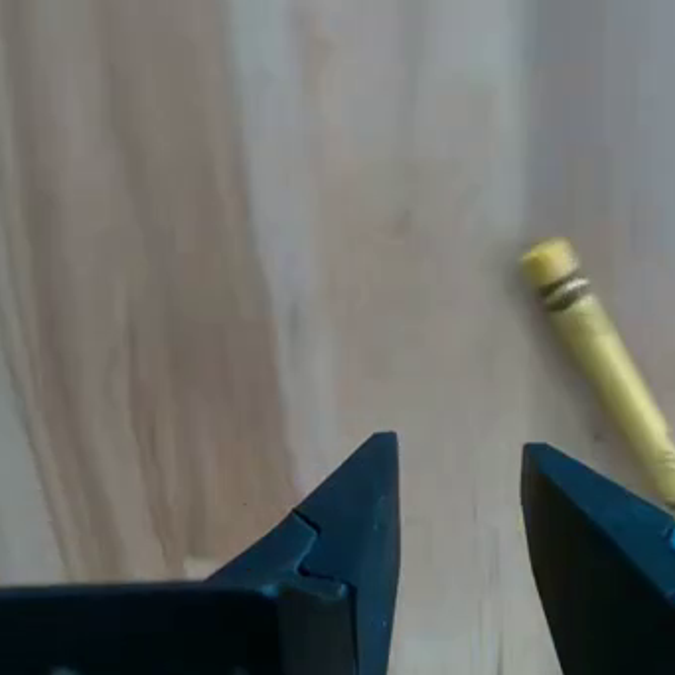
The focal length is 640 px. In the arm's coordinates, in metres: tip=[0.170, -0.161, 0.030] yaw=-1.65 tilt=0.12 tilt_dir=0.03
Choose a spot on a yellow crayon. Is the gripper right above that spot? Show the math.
Yellow crayon: pixel (612, 379)
Where the gripper would land: (463, 394)
Error right in the image ≈ 0.034 m
Error up in the image ≈ 0.005 m
Image right, in the arm's axes = (cos(yaw), sin(yaw)) = (cos(-1.65), sin(-1.65)) = (-0.079, -0.997)
Image up, in the arm's axes = (-sin(yaw), cos(yaw)) = (0.997, -0.079)
Move = error right × image right + error up × image up = 0.034 × (-0.079, -0.997) + 0.005 × (0.997, -0.079) = (0.002, -0.034) m
Target = tip + move = (0.170, -0.161) + (0.002, -0.034) = (0.172, -0.195) m
Length of the move = √(0.002² + (-0.034)²) = 0.034 m
Lined up (within 0.02 m)? 0.034 ≥ 0.02, so no
